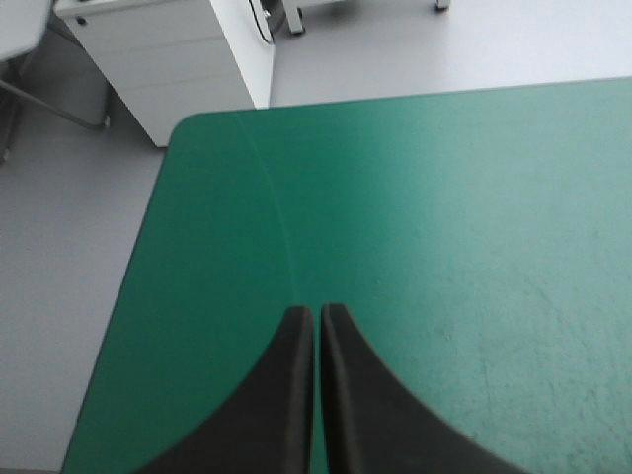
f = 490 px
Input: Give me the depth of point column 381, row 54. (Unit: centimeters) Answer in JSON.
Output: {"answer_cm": 168}
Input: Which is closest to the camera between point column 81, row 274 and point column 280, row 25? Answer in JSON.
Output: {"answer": "point column 81, row 274"}
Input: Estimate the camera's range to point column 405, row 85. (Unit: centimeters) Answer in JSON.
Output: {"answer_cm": 159}
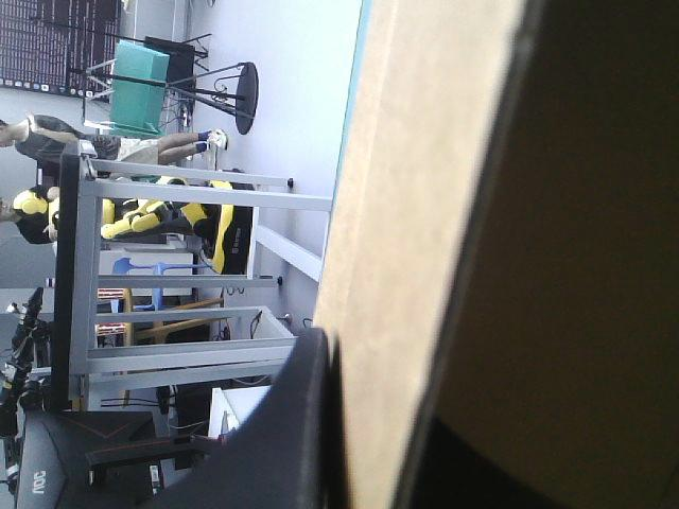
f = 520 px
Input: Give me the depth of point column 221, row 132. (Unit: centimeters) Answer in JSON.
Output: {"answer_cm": 365}
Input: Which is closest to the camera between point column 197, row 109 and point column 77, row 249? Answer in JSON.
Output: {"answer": "point column 77, row 249"}
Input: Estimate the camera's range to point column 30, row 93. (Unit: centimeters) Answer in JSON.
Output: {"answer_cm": 441}
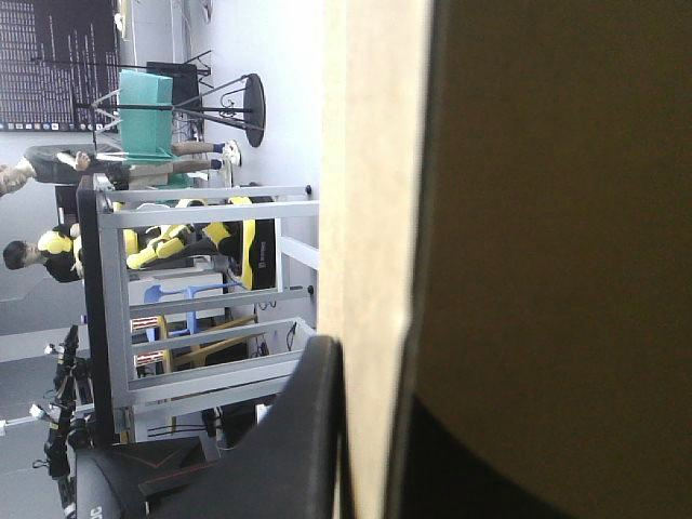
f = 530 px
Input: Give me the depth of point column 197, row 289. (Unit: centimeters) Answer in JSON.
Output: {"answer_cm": 368}
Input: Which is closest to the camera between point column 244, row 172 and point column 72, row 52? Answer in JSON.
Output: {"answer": "point column 244, row 172"}
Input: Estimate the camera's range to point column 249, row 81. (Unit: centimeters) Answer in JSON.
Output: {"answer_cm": 329}
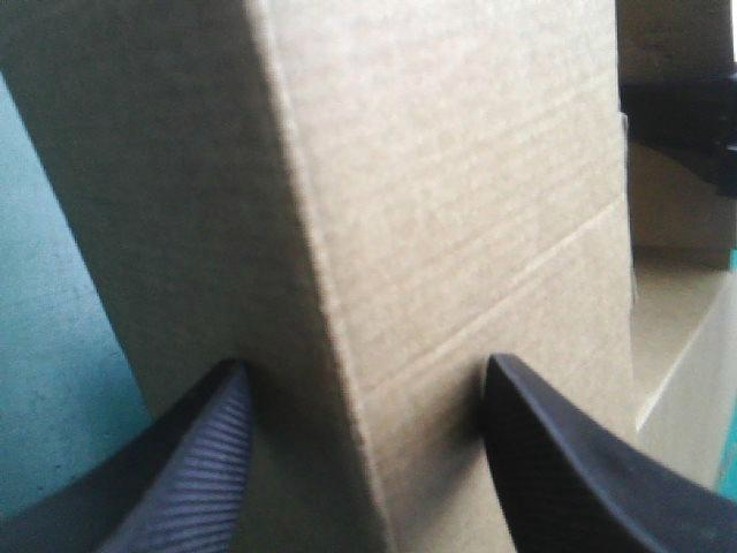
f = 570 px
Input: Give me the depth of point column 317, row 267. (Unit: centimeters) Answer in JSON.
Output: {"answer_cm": 9}
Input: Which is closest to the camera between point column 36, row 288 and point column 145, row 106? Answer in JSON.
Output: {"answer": "point column 145, row 106"}
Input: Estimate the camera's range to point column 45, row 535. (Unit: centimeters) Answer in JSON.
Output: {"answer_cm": 6}
